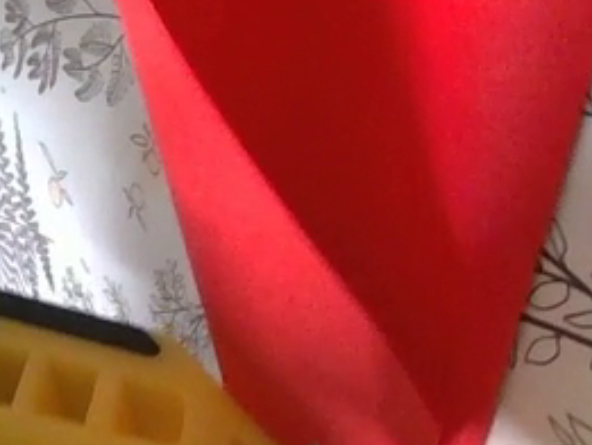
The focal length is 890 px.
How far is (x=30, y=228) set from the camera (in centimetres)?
24.9

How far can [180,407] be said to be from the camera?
0.434 feet

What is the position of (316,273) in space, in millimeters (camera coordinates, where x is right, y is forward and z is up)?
(3, 115, -6)

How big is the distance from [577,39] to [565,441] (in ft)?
0.141

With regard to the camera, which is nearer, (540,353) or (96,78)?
(540,353)

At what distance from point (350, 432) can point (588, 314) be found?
0.042 meters

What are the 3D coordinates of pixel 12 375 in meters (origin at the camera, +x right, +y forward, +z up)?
(-0.042, 0.132, -0.022)

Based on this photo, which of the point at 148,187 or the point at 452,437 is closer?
the point at 452,437

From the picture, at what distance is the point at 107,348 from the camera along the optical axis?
0.135 m

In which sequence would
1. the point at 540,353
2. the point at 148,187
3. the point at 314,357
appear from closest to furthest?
the point at 540,353, the point at 314,357, the point at 148,187

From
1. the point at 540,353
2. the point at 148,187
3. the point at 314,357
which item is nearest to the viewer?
the point at 540,353

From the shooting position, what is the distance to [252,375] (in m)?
0.133

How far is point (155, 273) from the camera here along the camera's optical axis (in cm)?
18.1

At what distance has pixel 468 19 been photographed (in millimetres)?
89

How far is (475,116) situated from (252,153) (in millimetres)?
34

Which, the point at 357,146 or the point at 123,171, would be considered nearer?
the point at 357,146

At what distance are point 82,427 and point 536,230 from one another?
6.8 cm

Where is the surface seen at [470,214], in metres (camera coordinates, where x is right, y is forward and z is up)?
(0.019, 0.096, 0.001)

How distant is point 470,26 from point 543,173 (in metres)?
0.017

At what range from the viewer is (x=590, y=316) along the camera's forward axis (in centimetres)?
8.9

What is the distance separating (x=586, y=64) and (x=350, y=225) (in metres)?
0.037

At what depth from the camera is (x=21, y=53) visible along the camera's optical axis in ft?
0.735

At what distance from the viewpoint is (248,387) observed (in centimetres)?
13.5
